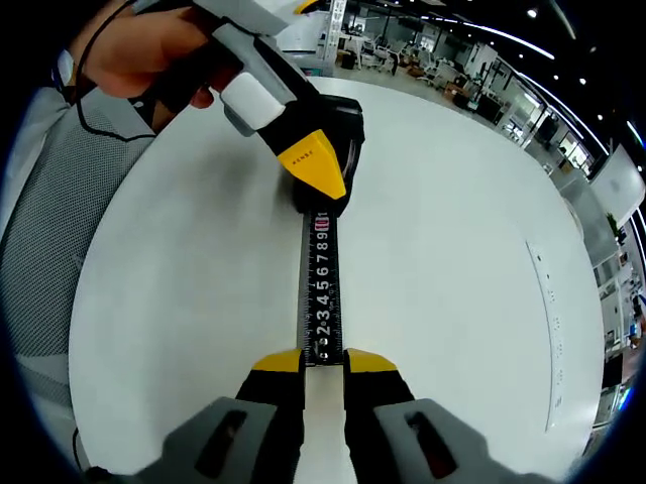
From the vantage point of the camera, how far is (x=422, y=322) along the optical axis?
0.148m

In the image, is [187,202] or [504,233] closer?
[187,202]

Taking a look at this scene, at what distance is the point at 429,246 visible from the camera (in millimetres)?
183

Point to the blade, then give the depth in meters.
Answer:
(323, 293), 0.135 meters

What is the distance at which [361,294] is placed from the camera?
0.504ft

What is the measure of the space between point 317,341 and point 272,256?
0.074 m

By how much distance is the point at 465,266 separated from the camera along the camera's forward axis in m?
0.179

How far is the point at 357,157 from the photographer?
13.8cm

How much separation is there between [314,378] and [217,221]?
5.78 inches

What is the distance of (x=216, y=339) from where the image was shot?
0.124 m

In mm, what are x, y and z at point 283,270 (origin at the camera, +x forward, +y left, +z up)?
(155, 32, -15)

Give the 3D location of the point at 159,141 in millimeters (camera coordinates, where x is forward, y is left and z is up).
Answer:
(223, 259, 168)

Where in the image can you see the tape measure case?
(329,136)

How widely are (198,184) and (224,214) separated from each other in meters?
0.059

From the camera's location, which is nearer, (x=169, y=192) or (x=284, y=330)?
(x=284, y=330)

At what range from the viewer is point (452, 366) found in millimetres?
131

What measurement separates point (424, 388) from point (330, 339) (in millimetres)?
88

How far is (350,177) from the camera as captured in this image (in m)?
0.148

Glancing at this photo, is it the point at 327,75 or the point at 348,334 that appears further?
the point at 327,75
